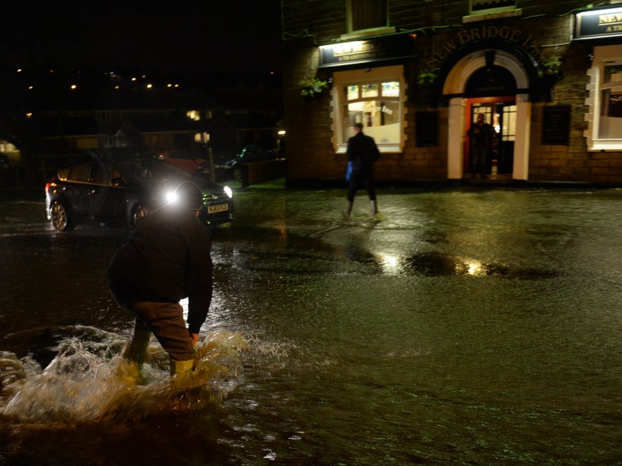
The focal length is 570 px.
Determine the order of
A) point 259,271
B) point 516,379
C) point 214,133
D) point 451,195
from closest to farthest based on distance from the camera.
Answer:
1. point 516,379
2. point 259,271
3. point 451,195
4. point 214,133

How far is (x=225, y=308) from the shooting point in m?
6.50

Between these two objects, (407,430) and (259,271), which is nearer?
(407,430)

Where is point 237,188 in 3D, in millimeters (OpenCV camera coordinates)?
(-2545, -1534, 19742)

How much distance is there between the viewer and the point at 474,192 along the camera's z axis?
14.9 m

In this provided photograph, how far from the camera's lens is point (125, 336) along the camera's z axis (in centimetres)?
578

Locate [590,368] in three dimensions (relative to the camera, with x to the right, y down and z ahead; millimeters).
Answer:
(2232, 1083, 4561)

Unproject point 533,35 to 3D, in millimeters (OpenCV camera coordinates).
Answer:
(5778, -5127, 14830)

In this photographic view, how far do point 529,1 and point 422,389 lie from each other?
1351cm

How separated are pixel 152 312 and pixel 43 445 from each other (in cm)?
110

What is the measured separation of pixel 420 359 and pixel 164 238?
241 centimetres

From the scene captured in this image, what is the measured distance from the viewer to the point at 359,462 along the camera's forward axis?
3431 mm

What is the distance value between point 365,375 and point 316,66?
15.0 metres

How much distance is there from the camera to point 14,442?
150 inches

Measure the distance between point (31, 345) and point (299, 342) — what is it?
2.66m

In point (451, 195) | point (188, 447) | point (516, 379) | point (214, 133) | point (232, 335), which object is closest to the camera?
point (188, 447)

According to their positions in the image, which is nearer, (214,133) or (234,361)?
(234,361)

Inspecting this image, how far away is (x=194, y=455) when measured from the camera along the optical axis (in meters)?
3.59

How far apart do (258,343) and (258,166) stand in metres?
15.9

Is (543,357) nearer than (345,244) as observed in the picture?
Yes

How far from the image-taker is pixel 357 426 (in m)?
3.84

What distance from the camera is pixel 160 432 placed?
12.7 ft

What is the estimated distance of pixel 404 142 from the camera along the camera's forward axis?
672 inches
